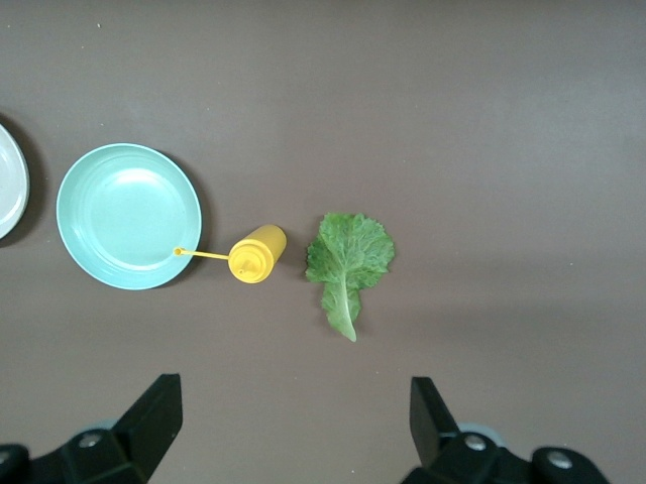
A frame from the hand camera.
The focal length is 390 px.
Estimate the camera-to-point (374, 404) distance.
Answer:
~0.586 m.
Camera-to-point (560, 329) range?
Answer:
~0.559 m.
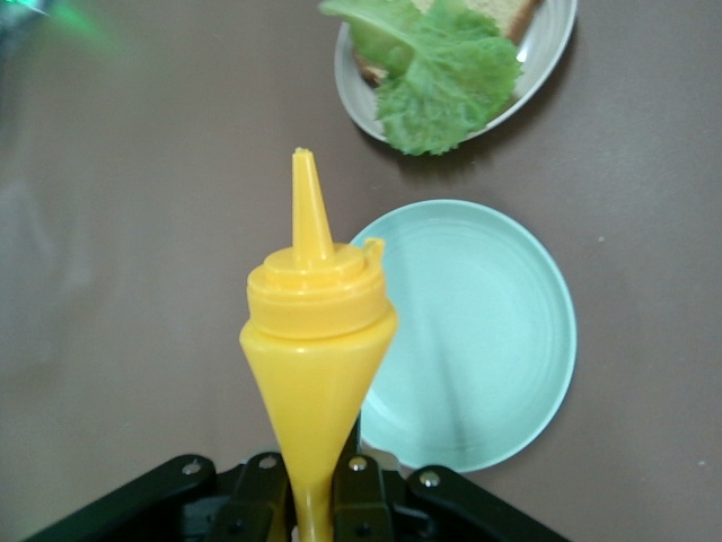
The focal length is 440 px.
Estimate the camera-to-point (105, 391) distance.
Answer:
~0.535 m.
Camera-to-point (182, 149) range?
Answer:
~0.526 m.
